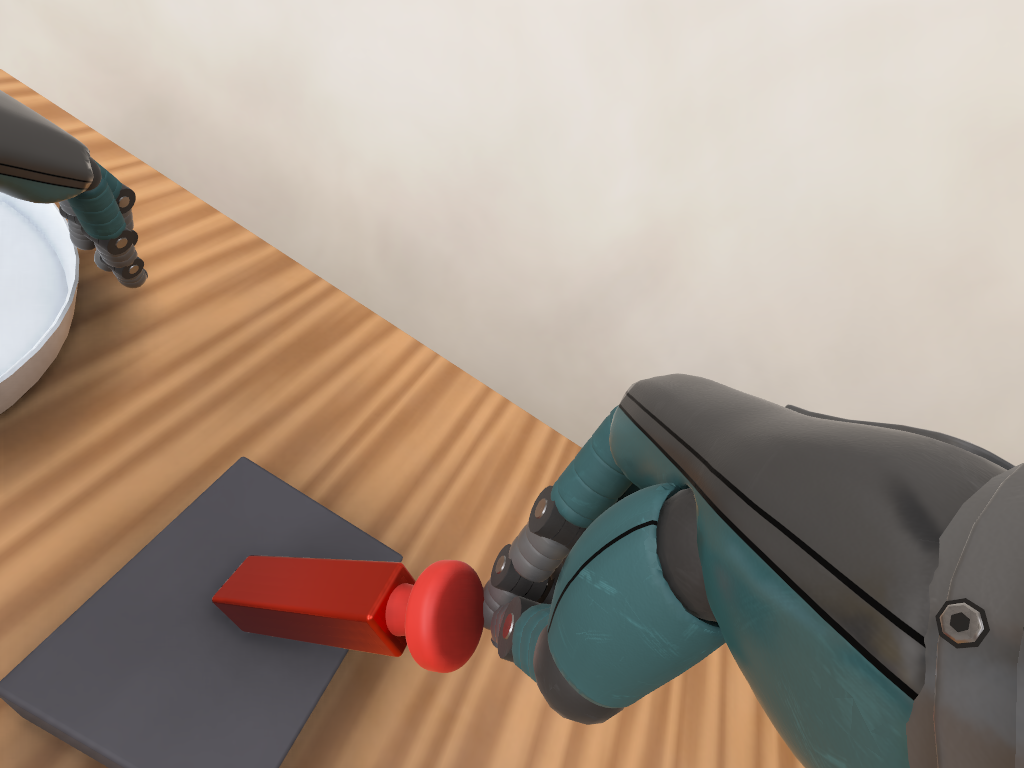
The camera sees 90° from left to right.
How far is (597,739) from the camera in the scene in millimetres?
304

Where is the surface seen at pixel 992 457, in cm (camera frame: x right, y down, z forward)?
(6.1, 0.9, 6.4)

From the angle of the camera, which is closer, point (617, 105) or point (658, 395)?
point (658, 395)

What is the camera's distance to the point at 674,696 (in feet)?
1.130

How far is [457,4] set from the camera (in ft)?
2.304

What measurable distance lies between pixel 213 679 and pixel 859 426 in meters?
0.241

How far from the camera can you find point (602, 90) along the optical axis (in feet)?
2.309

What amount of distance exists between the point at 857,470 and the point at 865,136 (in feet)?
2.528

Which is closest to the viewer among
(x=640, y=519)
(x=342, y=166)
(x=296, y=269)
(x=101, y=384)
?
(x=640, y=519)

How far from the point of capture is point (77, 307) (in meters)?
0.328

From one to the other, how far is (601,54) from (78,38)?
0.973 metres

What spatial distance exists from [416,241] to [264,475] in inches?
29.59

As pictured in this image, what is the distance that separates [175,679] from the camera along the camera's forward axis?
19.8cm

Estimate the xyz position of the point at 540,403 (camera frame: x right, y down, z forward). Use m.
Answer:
(0.060, 0.041, 1.073)

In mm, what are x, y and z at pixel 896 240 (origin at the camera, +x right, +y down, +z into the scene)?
(521, -195, 690)

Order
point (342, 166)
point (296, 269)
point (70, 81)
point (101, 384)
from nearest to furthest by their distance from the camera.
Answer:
point (101, 384), point (296, 269), point (342, 166), point (70, 81)

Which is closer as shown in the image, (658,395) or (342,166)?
(658,395)

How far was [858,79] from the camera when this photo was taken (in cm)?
60.8

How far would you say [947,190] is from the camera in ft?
2.101

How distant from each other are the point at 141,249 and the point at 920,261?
894mm

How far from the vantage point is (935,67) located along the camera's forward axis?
0.580 metres

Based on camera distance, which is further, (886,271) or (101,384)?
(886,271)

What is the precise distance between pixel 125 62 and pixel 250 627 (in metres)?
1.173
